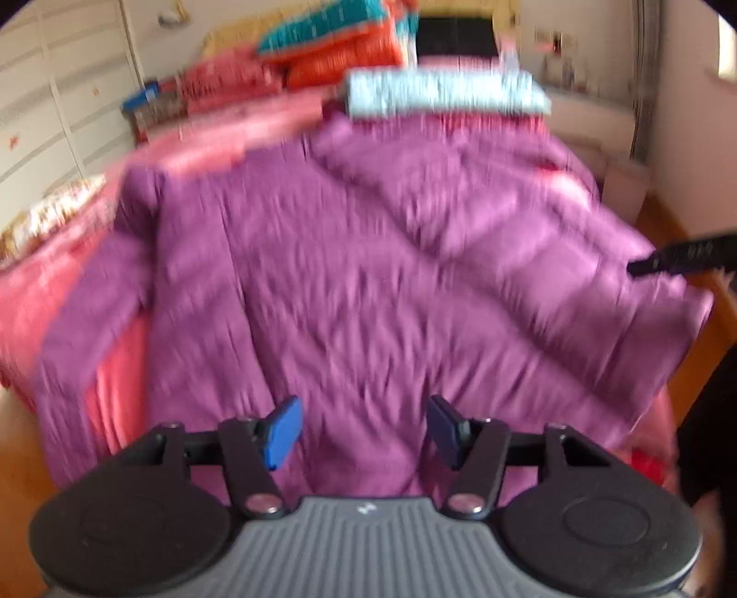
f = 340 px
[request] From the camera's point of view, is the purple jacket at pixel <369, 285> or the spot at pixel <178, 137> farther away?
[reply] The spot at pixel <178, 137>.
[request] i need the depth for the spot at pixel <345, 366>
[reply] Roughly 22.0 centimetres.
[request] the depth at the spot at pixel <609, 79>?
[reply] Roughly 115.8 centimetres.
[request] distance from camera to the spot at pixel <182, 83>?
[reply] Roughly 134.0 centimetres.
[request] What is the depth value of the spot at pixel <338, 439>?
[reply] Roughly 19.5 centimetres.
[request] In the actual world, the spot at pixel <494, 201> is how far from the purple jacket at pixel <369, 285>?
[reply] Roughly 19.3 centimetres.
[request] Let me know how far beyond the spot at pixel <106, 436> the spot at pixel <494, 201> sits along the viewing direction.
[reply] Roughly 11.5 centimetres.
